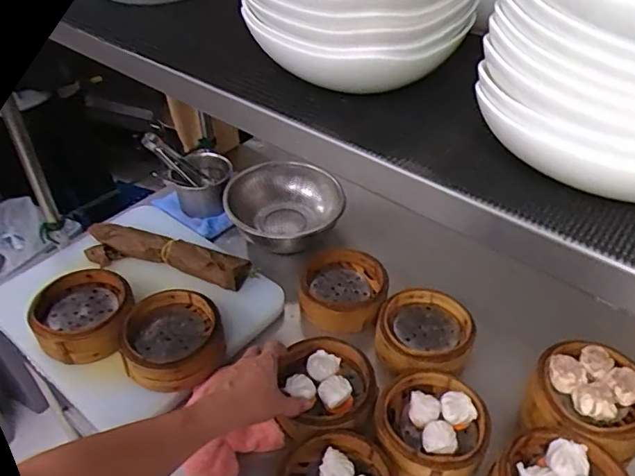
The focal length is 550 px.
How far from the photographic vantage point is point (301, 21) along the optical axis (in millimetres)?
375

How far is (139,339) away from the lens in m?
0.796

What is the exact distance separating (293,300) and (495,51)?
2.442ft

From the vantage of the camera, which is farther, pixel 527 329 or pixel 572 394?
pixel 527 329

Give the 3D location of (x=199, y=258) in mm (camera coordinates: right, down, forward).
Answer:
(-197, 34, 913)

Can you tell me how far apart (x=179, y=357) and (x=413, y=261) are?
0.505 m

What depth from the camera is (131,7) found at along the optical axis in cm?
58.1

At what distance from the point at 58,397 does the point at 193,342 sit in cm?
54.7

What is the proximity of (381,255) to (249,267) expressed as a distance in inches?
11.13

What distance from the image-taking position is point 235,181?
1074mm

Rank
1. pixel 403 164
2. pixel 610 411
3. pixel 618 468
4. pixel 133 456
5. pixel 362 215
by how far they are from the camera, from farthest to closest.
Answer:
pixel 362 215 > pixel 610 411 > pixel 618 468 > pixel 133 456 > pixel 403 164

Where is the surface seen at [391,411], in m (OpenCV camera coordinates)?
(0.103, 0.242, 0.758)

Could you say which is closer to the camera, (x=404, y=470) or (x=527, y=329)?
(x=404, y=470)

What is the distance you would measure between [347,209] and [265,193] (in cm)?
17.8

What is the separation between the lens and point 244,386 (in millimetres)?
656

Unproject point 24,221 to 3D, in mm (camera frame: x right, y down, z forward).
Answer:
(-816, -47, 1521)

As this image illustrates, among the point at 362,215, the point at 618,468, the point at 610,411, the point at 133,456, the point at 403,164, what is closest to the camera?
the point at 403,164

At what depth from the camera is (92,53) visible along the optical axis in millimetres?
528

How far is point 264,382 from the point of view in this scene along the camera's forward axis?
671 mm

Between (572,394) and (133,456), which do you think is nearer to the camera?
(133,456)

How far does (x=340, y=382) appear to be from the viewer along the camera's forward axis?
2.408ft

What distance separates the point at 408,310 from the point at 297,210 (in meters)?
0.318

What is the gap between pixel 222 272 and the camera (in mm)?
902
